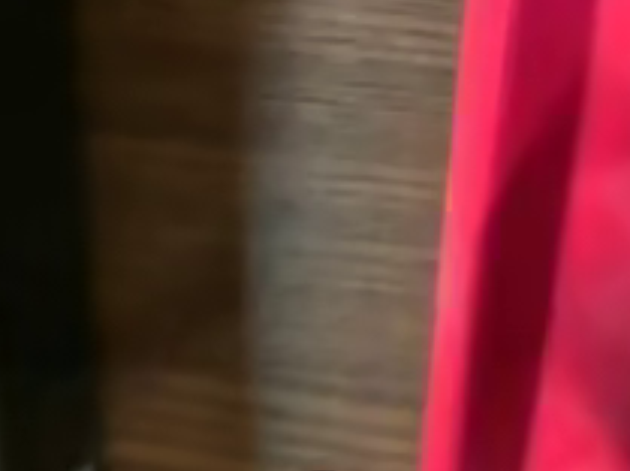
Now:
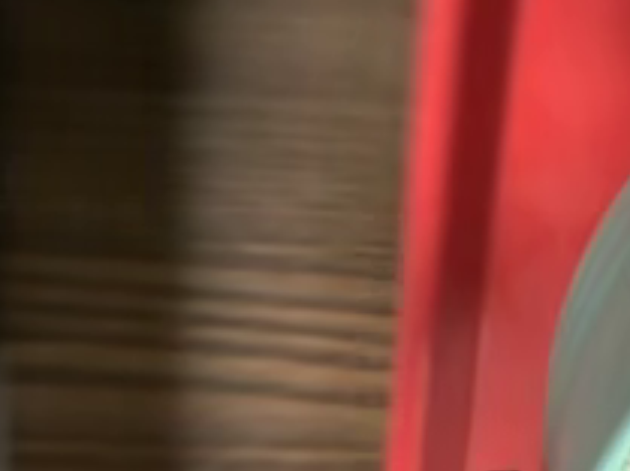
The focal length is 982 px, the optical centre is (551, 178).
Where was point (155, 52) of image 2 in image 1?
[237, 193]
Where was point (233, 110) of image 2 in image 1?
[313, 251]
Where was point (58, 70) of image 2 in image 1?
[148, 205]
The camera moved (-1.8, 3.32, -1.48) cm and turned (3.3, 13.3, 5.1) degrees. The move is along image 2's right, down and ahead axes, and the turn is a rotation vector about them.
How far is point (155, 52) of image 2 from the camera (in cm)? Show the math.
In image 1: (237, 193)
Lens distortion: small
Corrected for the turn = (237, 193) rotated by (-3.3, -13.3, -5.1) degrees = (-36, 297)
Parallax in y = 297 - 52 = 245 px
Pixels from centre = 297 - 178 = 119 px
Depth = (focal length * move down - pixels from centre * move ahead) / parallax = (982 * 3.32 - 119 * (-1.48)) / 245 = (3260.24 - (-176.12)) / 245 = 3436.36 / 245 = 14.0 cm
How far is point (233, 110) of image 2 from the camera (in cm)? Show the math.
In image 1: (313, 251)
Lens distortion: small
Corrected for the turn = (313, 251) rotated by (-3.3, -13.3, -5.1) degrees = (61, 351)
Parallax in y = 351 - 110 = 241 px
Pixels from centre = 351 - 178 = 173 px
Depth = (focal length * move down - pixels from centre * move ahead) / parallax = (982 * 3.32 - 173 * (-1.48)) / 241 = (3260.24 - (-256.04)) / 241 = 3516.28 / 241 = 14.6 cm
